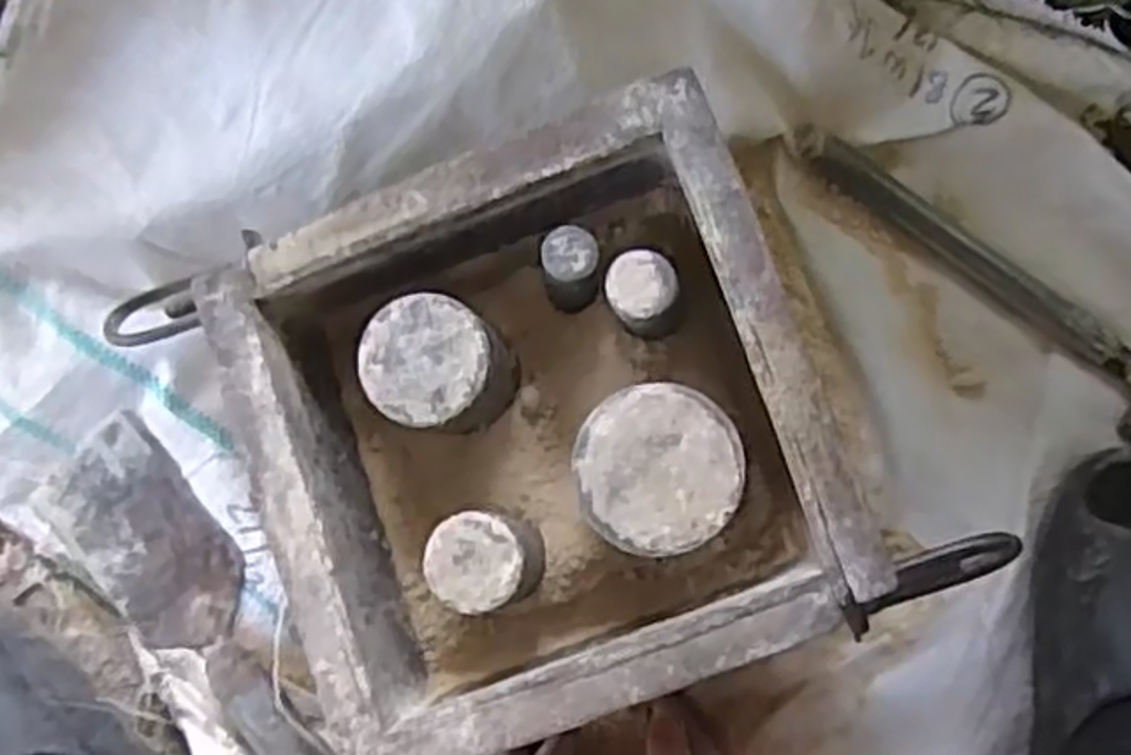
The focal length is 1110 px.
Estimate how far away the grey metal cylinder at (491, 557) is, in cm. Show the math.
Opposite edges: (421, 562), (544, 562)
Physical span ≈ 5.7 cm
Span in the image = 544 - 421 = 123 px
Depth = focal length × physical span / span in the image = 1110 × 5.7 / 123 = 51.4 cm
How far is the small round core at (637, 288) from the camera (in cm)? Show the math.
Opposite edges: (642, 248), (642, 338)
Physical span ≈ 4.2 cm
Span in the image = 338 - 248 = 90 px
Depth = focal length × physical span / span in the image = 1110 × 4.2 / 90 = 51.8 cm
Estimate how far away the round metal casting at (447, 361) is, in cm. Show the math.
Opposite edges: (356, 361), (517, 361)
Physical span ≈ 7.5 cm
Span in the image = 517 - 356 = 161 px
Depth = focal length × physical span / span in the image = 1110 × 7.5 / 161 = 51.7 cm
